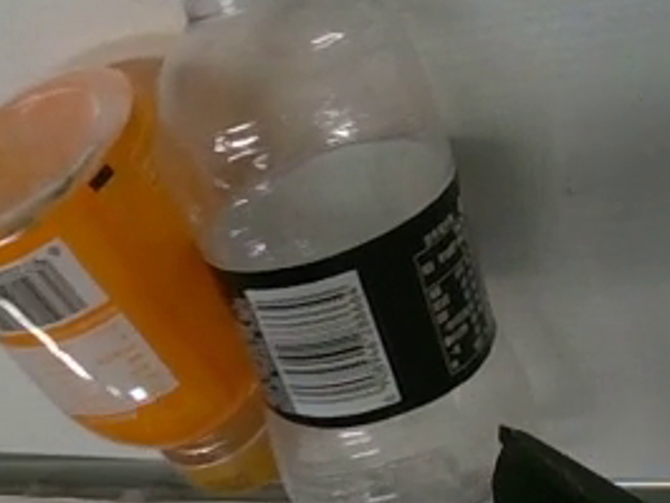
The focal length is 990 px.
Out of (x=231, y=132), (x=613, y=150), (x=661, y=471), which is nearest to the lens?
(x=231, y=132)

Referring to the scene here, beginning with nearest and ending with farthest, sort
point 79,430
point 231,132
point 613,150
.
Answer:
1. point 231,132
2. point 613,150
3. point 79,430

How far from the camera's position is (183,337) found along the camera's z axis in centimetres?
22.7

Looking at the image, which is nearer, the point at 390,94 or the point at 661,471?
the point at 390,94

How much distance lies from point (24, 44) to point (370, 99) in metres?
0.111

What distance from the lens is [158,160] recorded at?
0.694 feet

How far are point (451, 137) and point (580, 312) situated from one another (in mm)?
55

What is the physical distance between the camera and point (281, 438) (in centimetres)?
23.1

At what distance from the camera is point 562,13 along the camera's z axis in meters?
0.213

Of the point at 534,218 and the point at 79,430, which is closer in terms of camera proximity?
the point at 534,218

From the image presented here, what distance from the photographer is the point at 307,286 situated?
0.199m

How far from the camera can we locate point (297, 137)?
197 millimetres

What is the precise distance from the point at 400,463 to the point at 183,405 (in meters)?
0.055

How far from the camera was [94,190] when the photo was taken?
205 mm

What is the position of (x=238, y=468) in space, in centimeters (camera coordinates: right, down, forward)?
(-2.7, 6.0, 26.7)

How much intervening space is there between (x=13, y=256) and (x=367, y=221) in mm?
74

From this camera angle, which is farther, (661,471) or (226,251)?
(661,471)

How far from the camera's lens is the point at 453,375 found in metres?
0.212

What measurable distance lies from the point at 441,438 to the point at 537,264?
55 millimetres

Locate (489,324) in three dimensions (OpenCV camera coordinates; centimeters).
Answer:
(3.3, 1.6, 22.1)

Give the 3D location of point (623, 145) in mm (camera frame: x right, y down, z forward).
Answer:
(62, -23, 224)

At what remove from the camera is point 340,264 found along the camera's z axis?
19.6 cm

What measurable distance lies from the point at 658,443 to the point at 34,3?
199 millimetres
